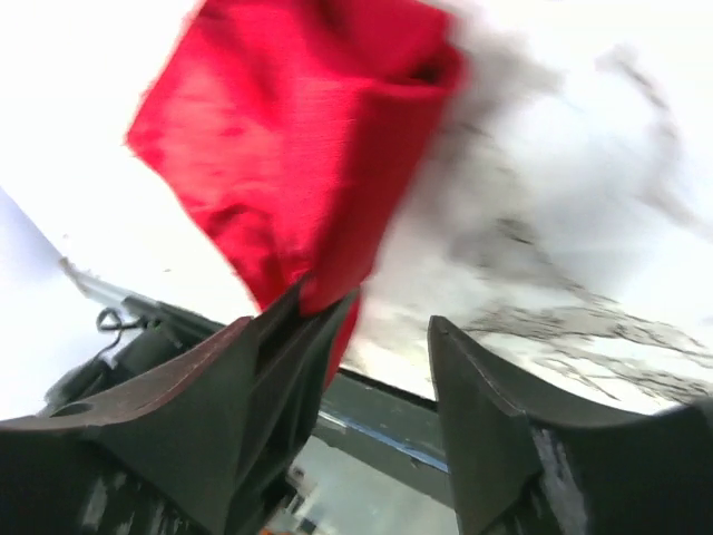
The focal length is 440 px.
> Estimate the distance from the camera to the point at (x=548, y=177).
A) 8.0 cm B) 12.6 cm
B)
> Estimate the distance from the camera to the point at (x=531, y=205).
A) 22.0 cm B) 13.5 cm
B)
> Estimate the distance from the camera to the point at (x=448, y=261).
A) 7.9 cm B) 11.6 cm C) 17.2 cm
C)
> Estimate the distance from the camera to the point at (x=525, y=178).
A) 13.1 cm B) 7.6 cm C) 22.5 cm
A)
> Estimate the distance from the camera to the point at (x=672, y=172).
A) 20.6 cm B) 5.5 cm C) 39.6 cm D) 10.7 cm
D)
> Estimate the distance from the camera to the point at (x=480, y=469).
A) 37.4 cm B) 8.9 cm C) 18.3 cm
B)
